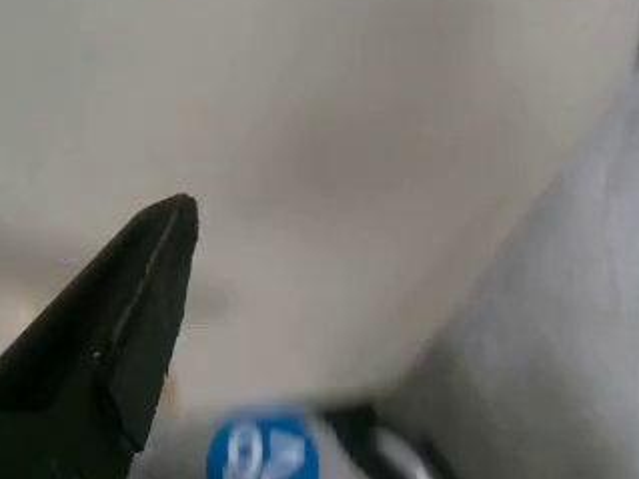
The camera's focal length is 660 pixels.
Range to the point at (371, 467)?
(1) 49.1 centimeters
(2) 29.9 centimeters
-> (1) 49.1 centimeters
Let me check the distance from the point at (599, 291) to the point at (431, 423).
(1) 23.2 centimeters
(2) 50.8 centimeters
(3) 4.8 centimeters
(4) 10.6 centimeters
-> (1) 23.2 centimeters
Depth of the point at (431, 423) from the viewer?
(1) 44.4 centimeters
(2) 71.0 centimeters
(3) 27.8 centimeters
(4) 17.4 centimeters
-> (2) 71.0 centimeters
How far is the point at (459, 421) from where the picture was taken?
(1) 152.4 centimeters
(2) 69.7 centimeters
(3) 728.8 centimeters
(4) 333.2 centimeters
-> (2) 69.7 centimeters
